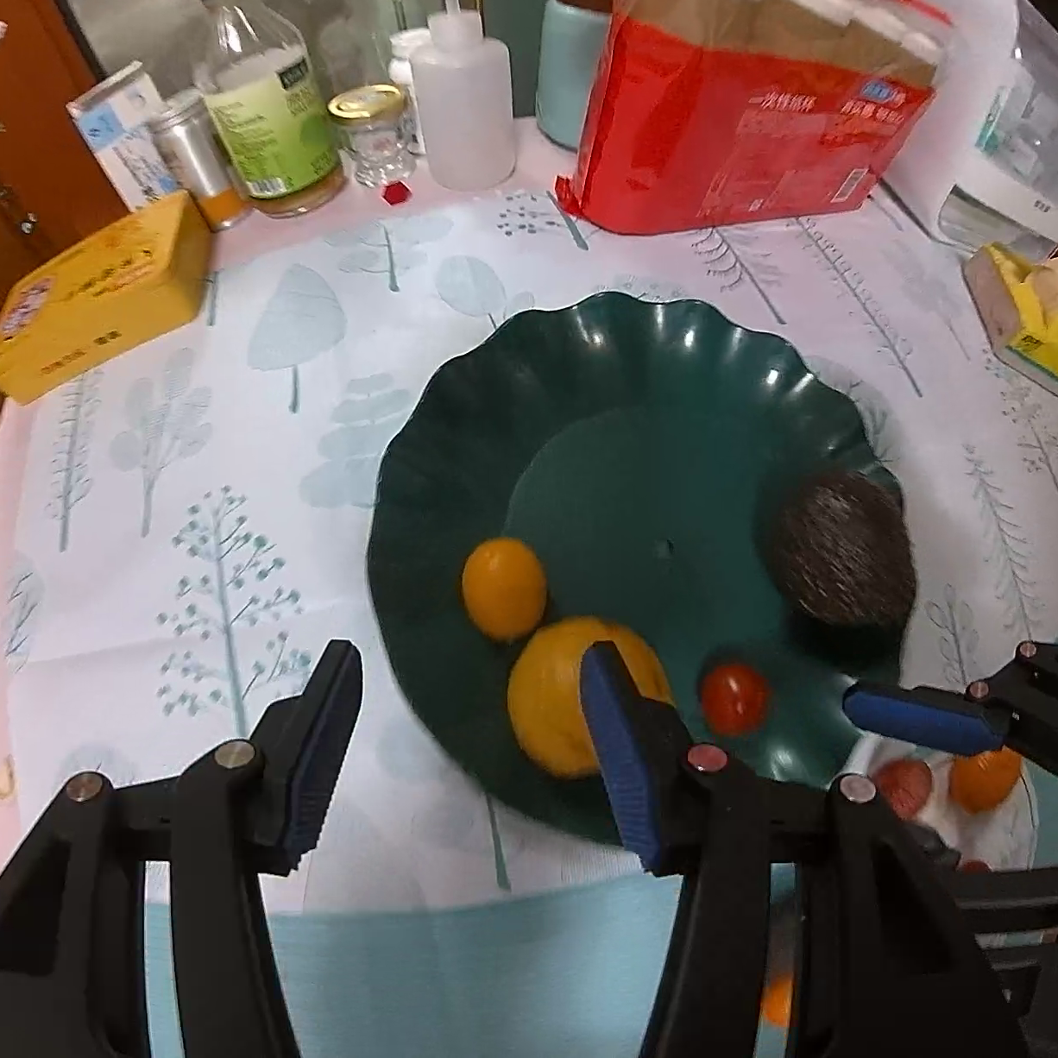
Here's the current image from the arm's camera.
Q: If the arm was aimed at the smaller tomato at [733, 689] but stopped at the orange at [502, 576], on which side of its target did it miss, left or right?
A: left
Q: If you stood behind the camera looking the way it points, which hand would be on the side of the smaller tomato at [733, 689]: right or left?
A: right
